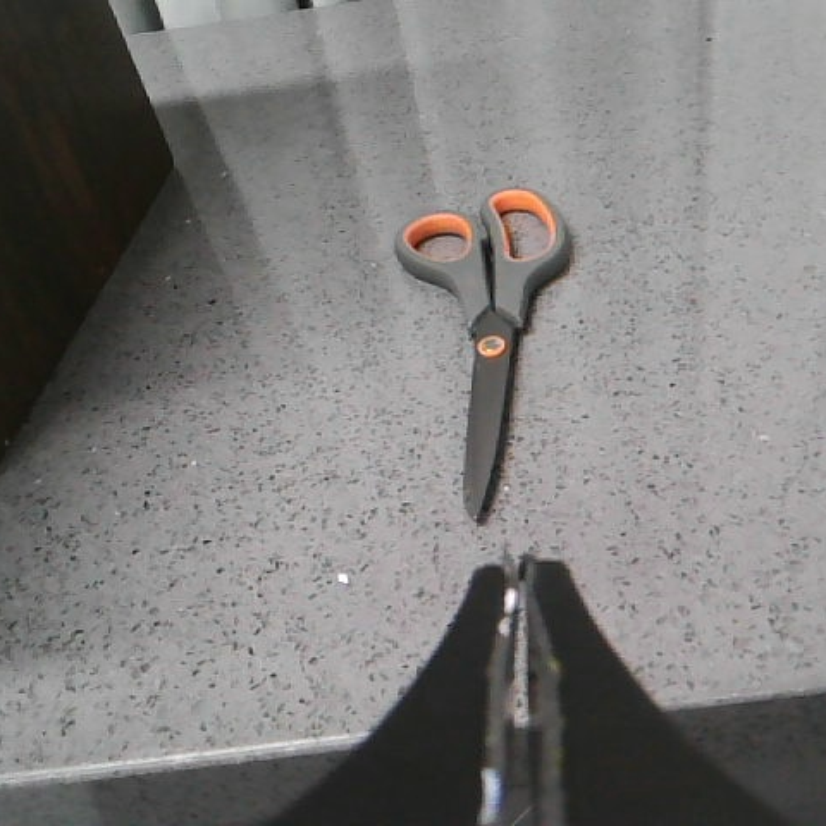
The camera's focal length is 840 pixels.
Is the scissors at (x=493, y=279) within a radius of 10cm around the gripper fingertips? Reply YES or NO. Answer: NO
